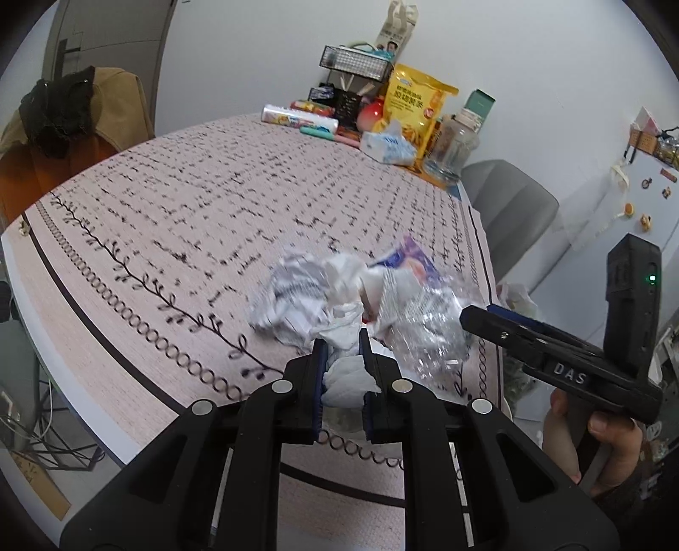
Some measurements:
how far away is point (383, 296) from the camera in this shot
About 18.8 centimeters.

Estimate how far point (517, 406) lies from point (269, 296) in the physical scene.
About 123.6 centimeters.

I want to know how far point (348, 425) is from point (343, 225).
About 27.4 centimeters.

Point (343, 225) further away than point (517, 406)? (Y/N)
N.

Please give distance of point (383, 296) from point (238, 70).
About 141.1 centimeters.

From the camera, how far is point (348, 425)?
About 9.0 centimeters.

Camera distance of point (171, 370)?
About 14.3 centimeters.

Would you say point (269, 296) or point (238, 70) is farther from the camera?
Point (238, 70).

